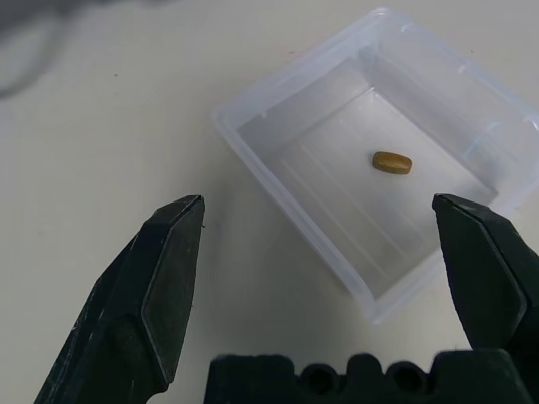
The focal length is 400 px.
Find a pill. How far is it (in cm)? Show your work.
Pixel: (393, 161)
Endpoints: (371, 159), (411, 167)
Size in the image = sqrt((411 - 371)^2 + (167 - 159)^2) = 41 px
Real size: about 2.0 cm
Depth = focal length * real size / size in the image = 400 * 2.0 / 41 = 19.5 cm
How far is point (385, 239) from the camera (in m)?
0.182
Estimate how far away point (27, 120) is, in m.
0.250
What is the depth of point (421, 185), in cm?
19.2
